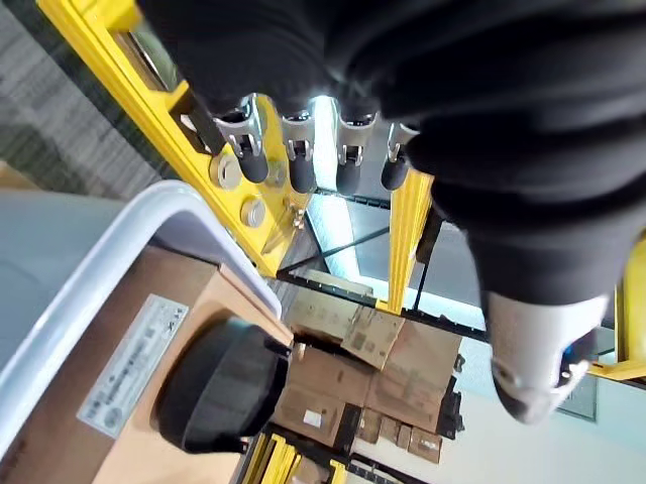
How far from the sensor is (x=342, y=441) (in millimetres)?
1671

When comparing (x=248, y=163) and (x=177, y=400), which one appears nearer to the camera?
(x=248, y=163)

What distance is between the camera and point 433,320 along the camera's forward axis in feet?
3.430

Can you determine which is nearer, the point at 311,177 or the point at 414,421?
the point at 311,177

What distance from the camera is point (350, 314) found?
1598 mm

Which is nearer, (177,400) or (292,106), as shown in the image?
(292,106)

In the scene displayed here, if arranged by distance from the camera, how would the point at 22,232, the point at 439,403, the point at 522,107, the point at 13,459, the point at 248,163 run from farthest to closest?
the point at 439,403
the point at 22,232
the point at 13,459
the point at 248,163
the point at 522,107

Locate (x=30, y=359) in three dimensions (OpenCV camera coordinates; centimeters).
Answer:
(-20.5, 6.9, 21.4)

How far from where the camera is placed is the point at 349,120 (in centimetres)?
14.2

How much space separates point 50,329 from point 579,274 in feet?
0.992

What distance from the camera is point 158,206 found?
28.5cm

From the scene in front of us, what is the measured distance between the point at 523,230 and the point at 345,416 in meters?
1.861

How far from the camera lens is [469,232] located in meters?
0.086

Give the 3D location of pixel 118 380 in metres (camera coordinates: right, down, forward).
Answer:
(-0.180, 0.104, 0.269)

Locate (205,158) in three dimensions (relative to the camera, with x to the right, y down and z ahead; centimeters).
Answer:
(-26.0, -20.8, 65.7)

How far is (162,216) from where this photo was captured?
0.288 m

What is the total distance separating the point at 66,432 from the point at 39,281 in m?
0.123

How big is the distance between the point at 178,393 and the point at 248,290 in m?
0.137

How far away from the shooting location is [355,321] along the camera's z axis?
1.575m

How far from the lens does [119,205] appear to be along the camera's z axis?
28.4 centimetres

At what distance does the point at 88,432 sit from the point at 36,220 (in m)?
0.206

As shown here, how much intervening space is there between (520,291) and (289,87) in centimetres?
8.8

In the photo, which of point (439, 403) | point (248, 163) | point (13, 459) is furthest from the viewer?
point (439, 403)
